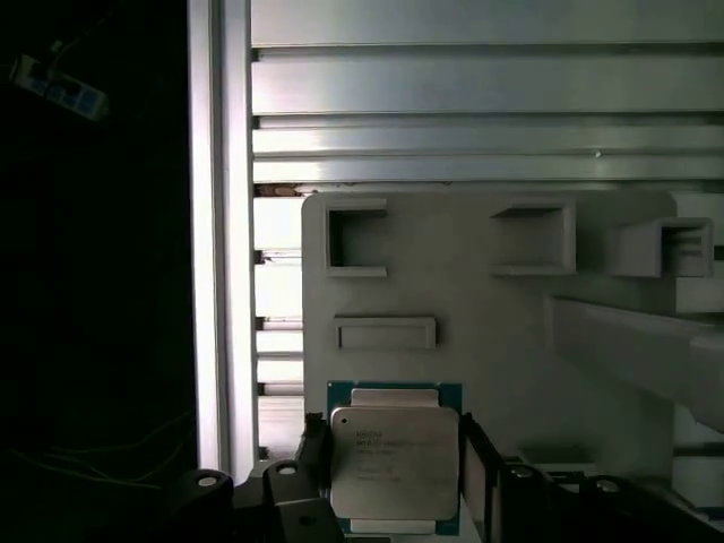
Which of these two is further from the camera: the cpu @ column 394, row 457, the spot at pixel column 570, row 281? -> spot at pixel column 570, row 281
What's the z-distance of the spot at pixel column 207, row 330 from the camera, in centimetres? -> 26.7
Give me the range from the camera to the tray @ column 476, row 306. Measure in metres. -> 0.258
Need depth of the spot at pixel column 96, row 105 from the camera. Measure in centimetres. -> 105.6
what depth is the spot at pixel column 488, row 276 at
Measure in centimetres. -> 25.8
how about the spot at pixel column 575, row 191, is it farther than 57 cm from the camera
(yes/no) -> no
